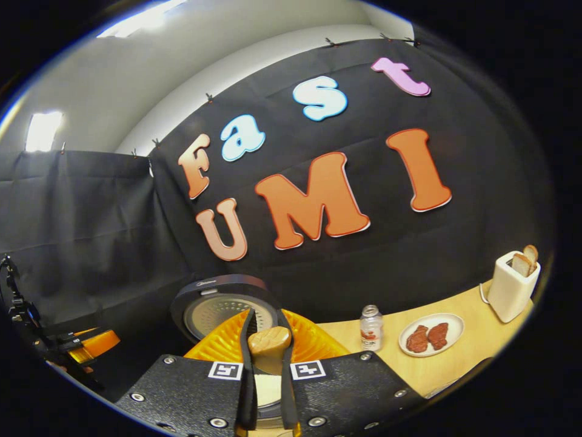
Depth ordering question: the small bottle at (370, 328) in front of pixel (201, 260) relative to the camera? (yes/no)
Yes.
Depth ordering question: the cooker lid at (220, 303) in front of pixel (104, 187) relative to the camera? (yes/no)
Yes.
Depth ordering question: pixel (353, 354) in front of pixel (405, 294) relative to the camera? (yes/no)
Yes.
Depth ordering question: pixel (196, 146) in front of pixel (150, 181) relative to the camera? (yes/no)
Yes.
